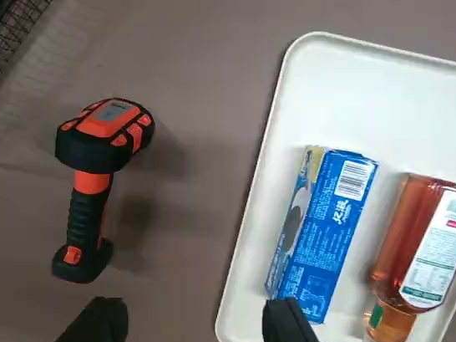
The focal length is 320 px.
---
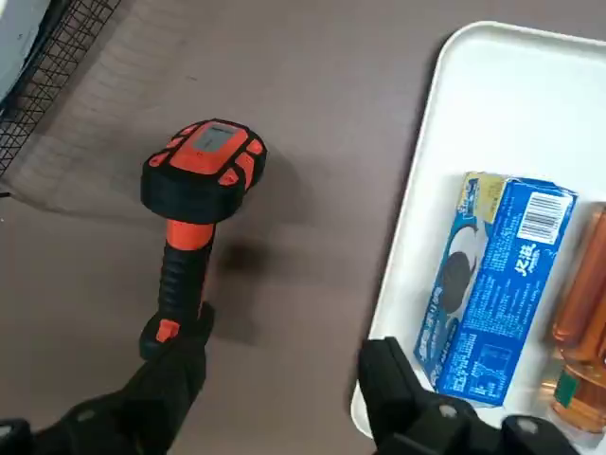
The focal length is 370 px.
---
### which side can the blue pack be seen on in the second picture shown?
right

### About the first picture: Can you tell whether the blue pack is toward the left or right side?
right

